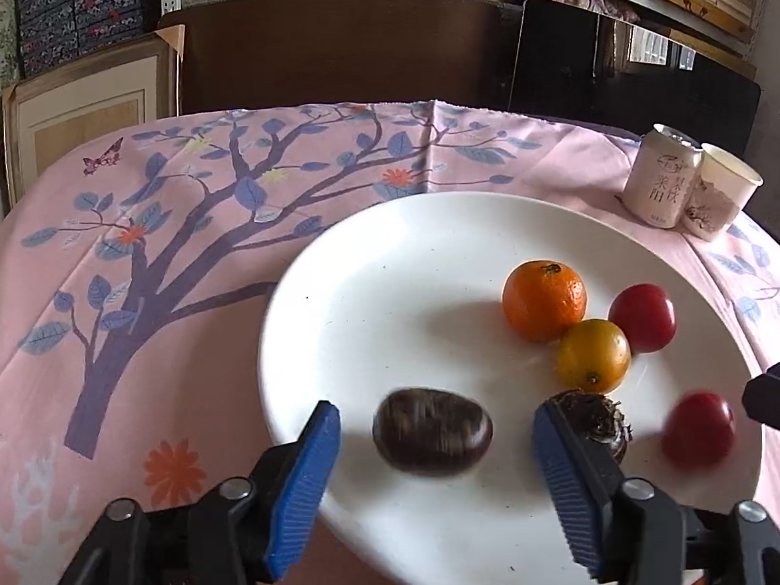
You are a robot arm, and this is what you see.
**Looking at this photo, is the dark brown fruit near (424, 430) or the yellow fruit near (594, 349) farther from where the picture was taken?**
The yellow fruit is deeper.

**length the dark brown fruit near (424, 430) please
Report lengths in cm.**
About 4.2 centimetres.

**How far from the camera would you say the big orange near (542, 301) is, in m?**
Approximately 0.195 metres.

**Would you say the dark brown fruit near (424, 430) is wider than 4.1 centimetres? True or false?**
false

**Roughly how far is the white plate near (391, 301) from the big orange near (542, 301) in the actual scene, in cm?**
~8.1 centimetres

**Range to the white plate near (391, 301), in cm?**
Roughly 22.3 centimetres.

